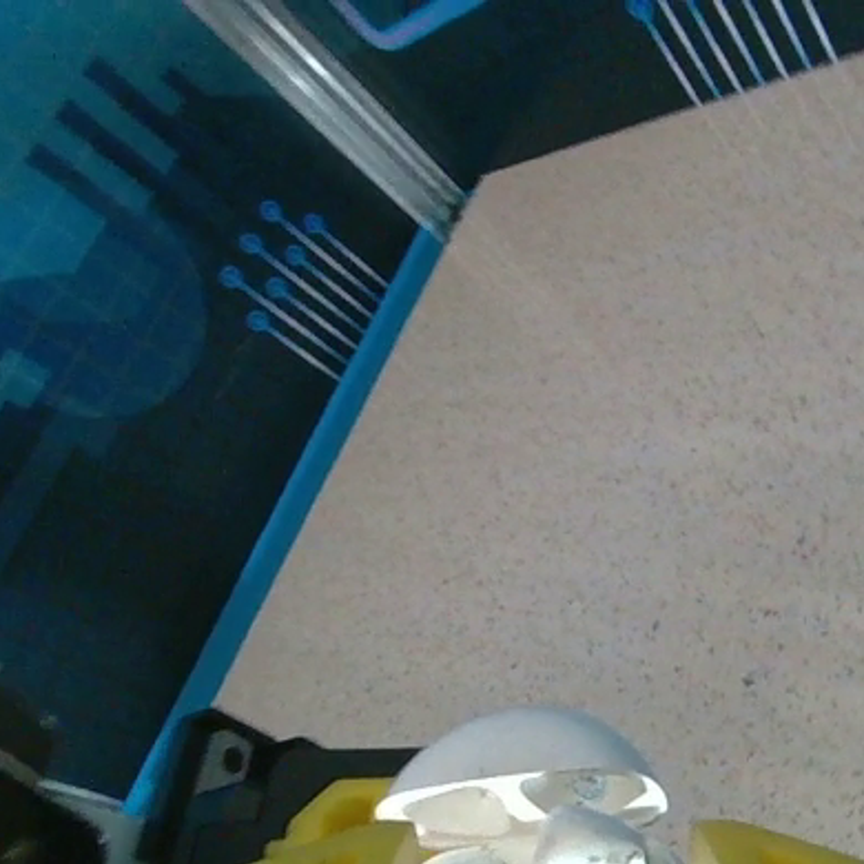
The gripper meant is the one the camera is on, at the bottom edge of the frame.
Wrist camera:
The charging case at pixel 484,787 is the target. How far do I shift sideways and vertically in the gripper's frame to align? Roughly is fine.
left by 1 centimeter, down by 2 centimeters

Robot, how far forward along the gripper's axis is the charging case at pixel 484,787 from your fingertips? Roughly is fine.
4 centimeters

